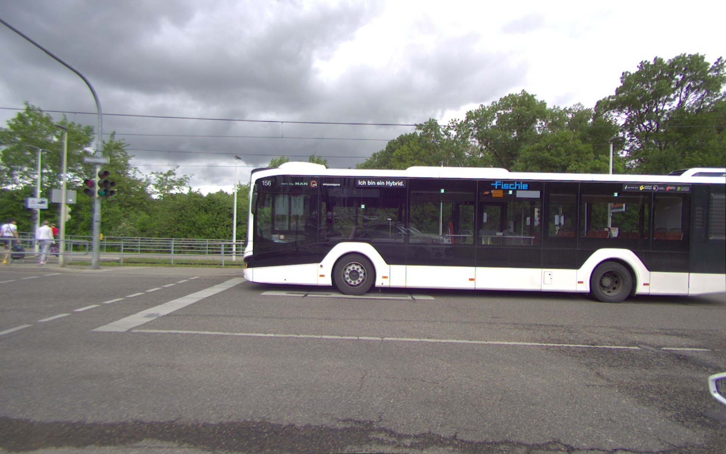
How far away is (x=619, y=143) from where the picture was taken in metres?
65.5

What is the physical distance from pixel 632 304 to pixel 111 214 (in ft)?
110

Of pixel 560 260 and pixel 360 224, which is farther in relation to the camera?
pixel 360 224

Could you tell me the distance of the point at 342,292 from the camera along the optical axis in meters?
8.85

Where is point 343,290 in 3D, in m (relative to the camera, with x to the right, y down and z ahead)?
(-0.54, 1.38, 8.82)

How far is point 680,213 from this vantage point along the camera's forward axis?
28.3 feet

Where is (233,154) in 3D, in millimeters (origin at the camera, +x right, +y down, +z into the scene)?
(-6626, -3651, 18712)

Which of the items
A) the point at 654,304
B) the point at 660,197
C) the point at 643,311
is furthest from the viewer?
the point at 660,197

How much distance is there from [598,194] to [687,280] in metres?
2.74

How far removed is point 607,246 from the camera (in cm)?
861

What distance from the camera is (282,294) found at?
860cm

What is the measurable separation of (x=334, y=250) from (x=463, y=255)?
3.02 metres

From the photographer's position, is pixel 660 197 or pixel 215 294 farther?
pixel 660 197

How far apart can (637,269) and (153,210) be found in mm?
33257

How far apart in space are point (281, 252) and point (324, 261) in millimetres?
1040

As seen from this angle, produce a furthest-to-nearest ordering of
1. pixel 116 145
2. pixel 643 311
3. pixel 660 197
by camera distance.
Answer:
1. pixel 116 145
2. pixel 660 197
3. pixel 643 311

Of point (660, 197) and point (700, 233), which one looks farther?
point (660, 197)

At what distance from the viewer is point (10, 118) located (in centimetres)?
3028

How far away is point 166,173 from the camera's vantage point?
36034 mm

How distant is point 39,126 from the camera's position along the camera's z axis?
27934 mm

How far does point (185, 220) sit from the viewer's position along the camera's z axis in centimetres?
2853

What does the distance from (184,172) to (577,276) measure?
1462 inches

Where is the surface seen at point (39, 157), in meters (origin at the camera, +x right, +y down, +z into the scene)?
(-24.16, -5.12, 27.52)
